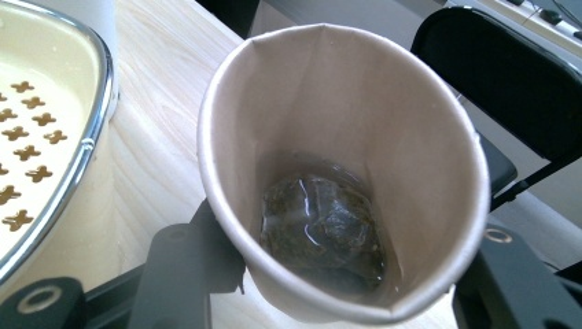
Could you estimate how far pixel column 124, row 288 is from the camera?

61 mm

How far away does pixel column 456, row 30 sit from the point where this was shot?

672 mm

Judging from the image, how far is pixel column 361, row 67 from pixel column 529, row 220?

1656 mm

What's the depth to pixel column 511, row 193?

764 mm

